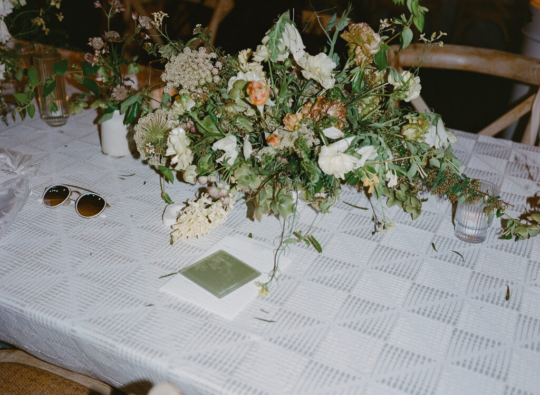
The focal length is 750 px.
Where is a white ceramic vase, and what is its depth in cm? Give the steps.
Pixel: (116, 136)
Endpoints: (113, 112), (119, 156)
Span in pixels = sqrt((119 - 113)^2 + (156 - 112)^2) = 44 px
True span: about 9.5 cm
Distance = focal length * true span / span in pixels = 750 * 9.5 / 44 = 161.9 cm
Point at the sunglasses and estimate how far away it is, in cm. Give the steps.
Pixel: (82, 203)
Endpoints: (43, 193), (109, 206)
Span in pixels = sqrt((109 - 43)^2 + (206 - 193)^2) = 67 px
True span: about 13.3 cm
Distance = focal length * true span / span in pixels = 750 * 13.3 / 67 = 148.9 cm
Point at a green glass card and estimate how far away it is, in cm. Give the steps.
Pixel: (220, 273)
Endpoints: (180, 271), (260, 273)
Span in pixels = sqrt((260 - 180)^2 + (273 - 271)^2) = 80 px
True span: about 14.0 cm
Distance = focal length * true span / span in pixels = 750 * 14.0 / 80 = 131.2 cm
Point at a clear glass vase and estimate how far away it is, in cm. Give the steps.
Pixel: (58, 95)
Endpoints: (45, 50), (57, 126)
Span in pixels = sqrt((57 - 45)^2 + (126 - 50)^2) = 77 px
True span: about 17.8 cm
Distance = focal length * true span / span in pixels = 750 * 17.8 / 77 = 173.4 cm
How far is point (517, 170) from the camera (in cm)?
165.9
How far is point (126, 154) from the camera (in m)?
1.663
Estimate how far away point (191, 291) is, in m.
1.278
